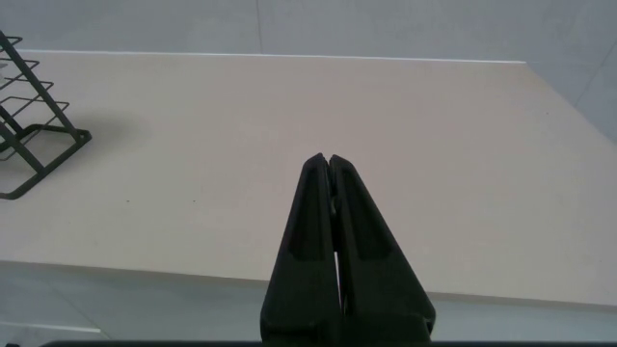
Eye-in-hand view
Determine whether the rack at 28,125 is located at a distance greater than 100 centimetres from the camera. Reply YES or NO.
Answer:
NO.
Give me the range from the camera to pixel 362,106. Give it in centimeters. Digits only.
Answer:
56.1
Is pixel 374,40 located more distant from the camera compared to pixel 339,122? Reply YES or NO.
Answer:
YES.
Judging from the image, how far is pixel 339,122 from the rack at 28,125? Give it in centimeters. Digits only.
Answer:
52.8
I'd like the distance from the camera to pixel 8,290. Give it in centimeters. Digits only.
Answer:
39.1
